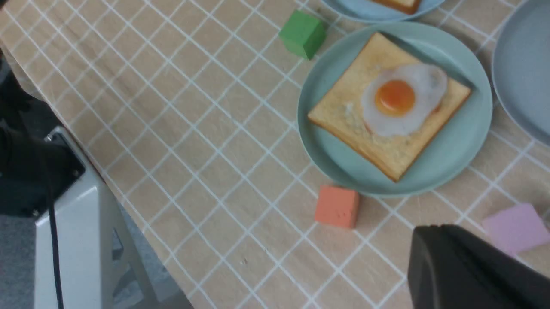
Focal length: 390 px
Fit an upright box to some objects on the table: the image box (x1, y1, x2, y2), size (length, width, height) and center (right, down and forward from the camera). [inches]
- light green plate: [297, 22, 492, 197], [7.3, 7.1, 0.7], [4.6, -1.9, 15.7] in
- green block: [279, 10, 326, 60], [1.6, 1.5, 1.3], [1.3, -5.1, 17.4] in

